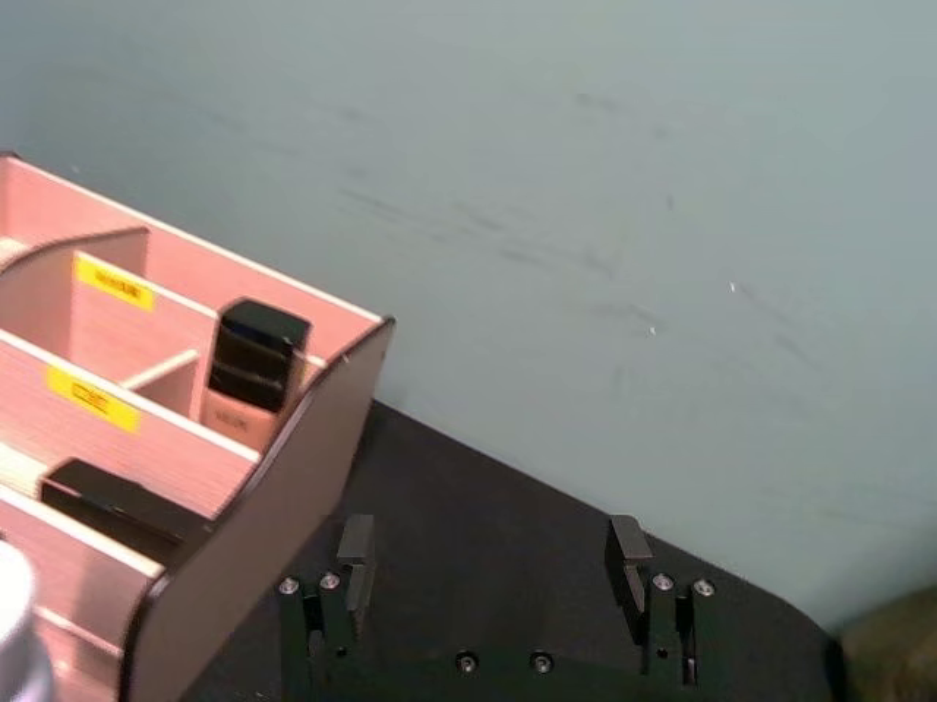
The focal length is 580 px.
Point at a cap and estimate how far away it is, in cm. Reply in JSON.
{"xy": [258, 337], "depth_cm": 25.6}
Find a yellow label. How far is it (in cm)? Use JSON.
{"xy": [82, 394], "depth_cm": 25.3}
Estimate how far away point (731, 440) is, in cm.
44.1
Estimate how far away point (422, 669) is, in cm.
10.3
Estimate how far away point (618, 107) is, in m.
0.393
